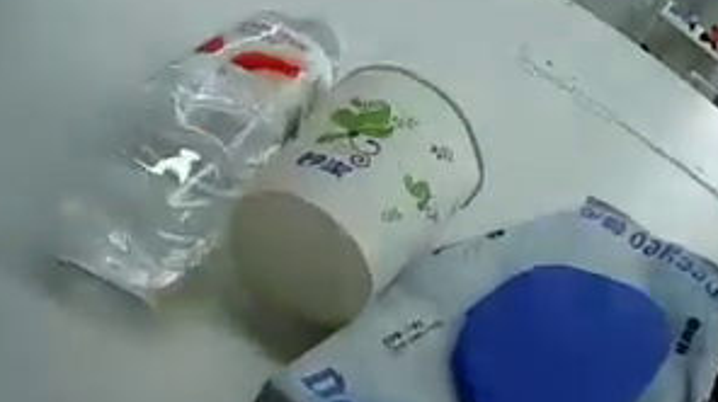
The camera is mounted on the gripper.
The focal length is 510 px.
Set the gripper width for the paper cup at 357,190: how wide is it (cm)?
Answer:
roughly 5.3 cm
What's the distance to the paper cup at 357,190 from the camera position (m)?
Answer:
I'd estimate 0.148 m.
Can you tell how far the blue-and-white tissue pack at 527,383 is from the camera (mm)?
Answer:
Its depth is about 173 mm.
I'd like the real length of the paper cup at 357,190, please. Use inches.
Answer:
Probably 4.0 in.
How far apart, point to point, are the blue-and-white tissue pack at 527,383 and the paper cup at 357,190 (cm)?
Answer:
Best guess: 8.7 cm.
